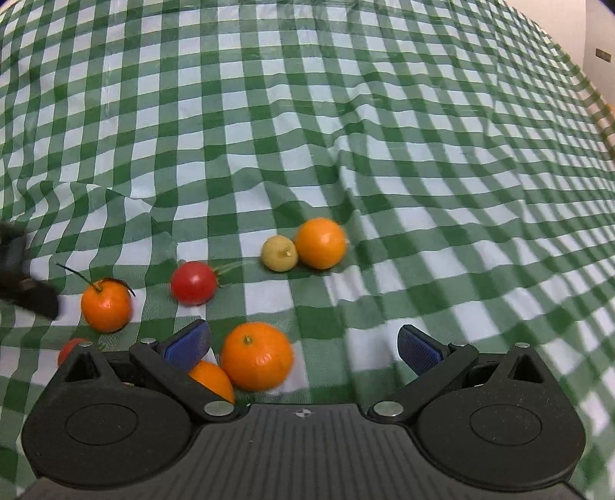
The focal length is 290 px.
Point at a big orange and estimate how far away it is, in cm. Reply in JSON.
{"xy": [256, 356], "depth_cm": 13.2}
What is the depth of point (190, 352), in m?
0.108
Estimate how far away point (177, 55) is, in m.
0.312
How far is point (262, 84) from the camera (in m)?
0.342
